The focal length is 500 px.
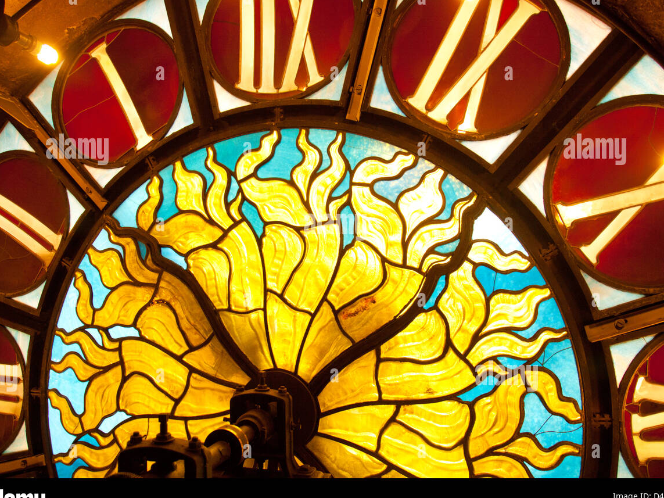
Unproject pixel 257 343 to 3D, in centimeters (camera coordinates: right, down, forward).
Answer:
(-64, 81, 425)

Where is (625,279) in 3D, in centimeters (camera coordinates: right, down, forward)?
(220, 23, 372)

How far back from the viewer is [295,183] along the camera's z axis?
4209 mm

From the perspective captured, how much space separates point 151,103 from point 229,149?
0.79 metres

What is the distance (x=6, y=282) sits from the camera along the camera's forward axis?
467 centimetres

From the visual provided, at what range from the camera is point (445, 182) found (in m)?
3.95

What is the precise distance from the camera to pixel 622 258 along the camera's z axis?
3.71 meters

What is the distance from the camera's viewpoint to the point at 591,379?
12.2ft

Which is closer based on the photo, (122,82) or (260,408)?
(260,408)

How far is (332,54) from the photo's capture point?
13.3 feet

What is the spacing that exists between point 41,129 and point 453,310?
3.90 m

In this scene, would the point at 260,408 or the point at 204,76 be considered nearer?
the point at 260,408

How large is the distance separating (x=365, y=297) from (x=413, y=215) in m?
0.77

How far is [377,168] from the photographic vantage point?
13.3 ft

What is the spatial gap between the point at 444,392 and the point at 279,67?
2949 millimetres

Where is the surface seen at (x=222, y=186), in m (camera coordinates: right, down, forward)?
(-0.95, -0.54, 4.33)

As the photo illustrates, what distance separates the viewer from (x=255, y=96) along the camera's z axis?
422cm

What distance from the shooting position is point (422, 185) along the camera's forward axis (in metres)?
3.99

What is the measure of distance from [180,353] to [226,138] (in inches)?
75.0

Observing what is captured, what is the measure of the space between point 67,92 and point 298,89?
81.7 inches
